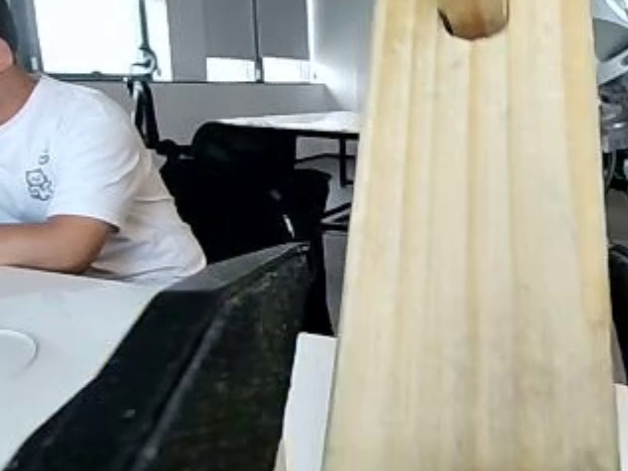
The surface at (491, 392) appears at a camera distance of 7.6 cm.
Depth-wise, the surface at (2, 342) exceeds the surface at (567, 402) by 73.6 cm.
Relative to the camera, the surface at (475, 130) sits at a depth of 8.8 cm.
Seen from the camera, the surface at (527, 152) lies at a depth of 8.5 cm.
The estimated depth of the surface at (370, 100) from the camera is 9.5 cm.
